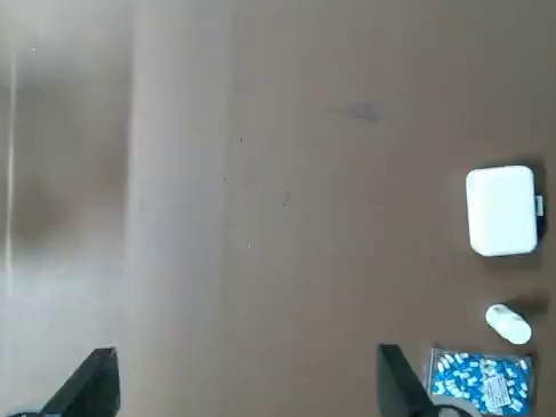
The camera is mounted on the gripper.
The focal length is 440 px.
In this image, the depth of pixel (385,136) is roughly 57cm.
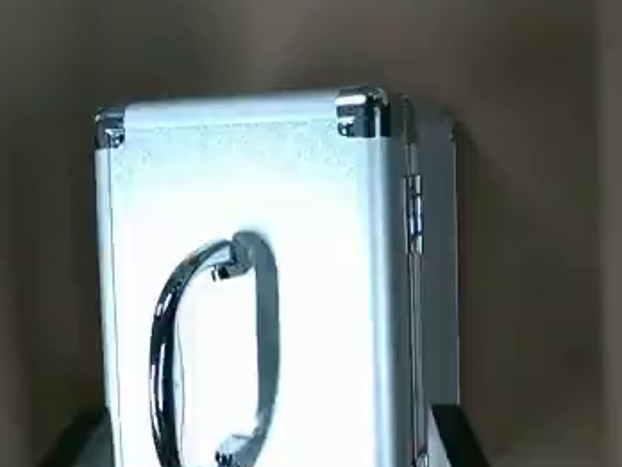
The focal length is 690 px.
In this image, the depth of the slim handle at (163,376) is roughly 29cm.
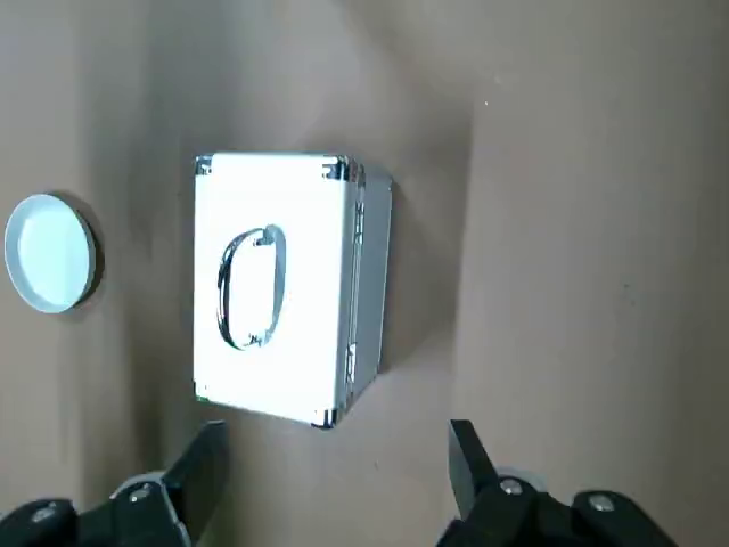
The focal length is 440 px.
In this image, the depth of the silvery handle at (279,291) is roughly 40cm.
